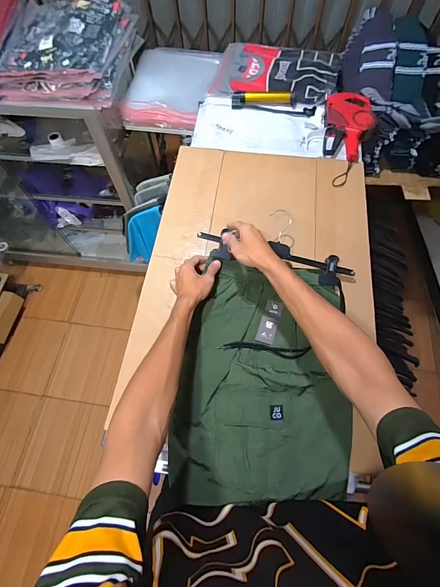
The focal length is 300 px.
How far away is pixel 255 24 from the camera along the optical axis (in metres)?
1.627

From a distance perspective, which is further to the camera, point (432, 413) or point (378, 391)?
point (432, 413)

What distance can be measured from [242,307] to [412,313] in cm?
146.0

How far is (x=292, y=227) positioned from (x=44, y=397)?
1.446m

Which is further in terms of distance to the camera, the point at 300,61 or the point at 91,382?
the point at 91,382

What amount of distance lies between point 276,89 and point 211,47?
47.08 inches

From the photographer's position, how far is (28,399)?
1.477 m

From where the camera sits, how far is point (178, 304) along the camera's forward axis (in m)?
0.553

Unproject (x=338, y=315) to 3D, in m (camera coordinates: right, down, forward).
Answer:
(0.177, 0.033, 0.447)

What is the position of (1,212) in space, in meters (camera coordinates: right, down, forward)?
(-1.153, -0.429, 1.580)

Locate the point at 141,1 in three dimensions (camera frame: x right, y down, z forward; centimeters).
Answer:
(-42.0, -157.2, 160.9)

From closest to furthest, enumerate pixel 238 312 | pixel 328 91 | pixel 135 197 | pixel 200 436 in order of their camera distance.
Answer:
pixel 200 436
pixel 238 312
pixel 328 91
pixel 135 197

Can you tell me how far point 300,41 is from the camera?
1633mm

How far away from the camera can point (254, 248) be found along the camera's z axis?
1.838 ft

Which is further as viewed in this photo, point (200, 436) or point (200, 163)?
point (200, 163)

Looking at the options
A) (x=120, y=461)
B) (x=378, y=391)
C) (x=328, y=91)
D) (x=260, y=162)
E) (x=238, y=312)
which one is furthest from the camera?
(x=328, y=91)

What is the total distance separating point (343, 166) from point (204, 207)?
0.388 meters

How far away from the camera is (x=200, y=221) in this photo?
0.739m

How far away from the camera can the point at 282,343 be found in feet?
1.968

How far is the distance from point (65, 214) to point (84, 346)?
0.674 metres

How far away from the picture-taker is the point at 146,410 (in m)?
0.387

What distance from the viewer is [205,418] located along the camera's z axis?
1.813ft

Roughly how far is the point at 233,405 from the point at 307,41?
1961 mm
